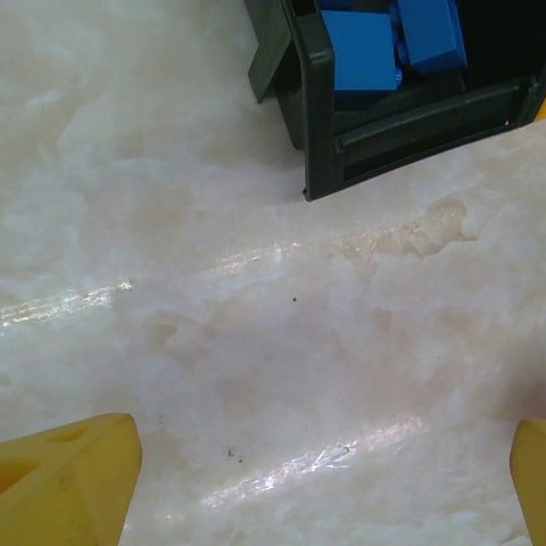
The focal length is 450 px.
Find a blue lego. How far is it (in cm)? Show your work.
Pixel: (432, 42)
Opposite edges: (402, 39), (460, 28)
Apparent span = sqrt((460 - 402)^2 + (39 - 28)^2) = 59 px
Physical span ≈ 2.6 cm
Distance from the camera = focal length * physical span / apparent span = 450 * 2.6 / 59 = 19.8 cm
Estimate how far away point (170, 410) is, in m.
0.204
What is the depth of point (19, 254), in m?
0.183
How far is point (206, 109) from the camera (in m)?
0.201
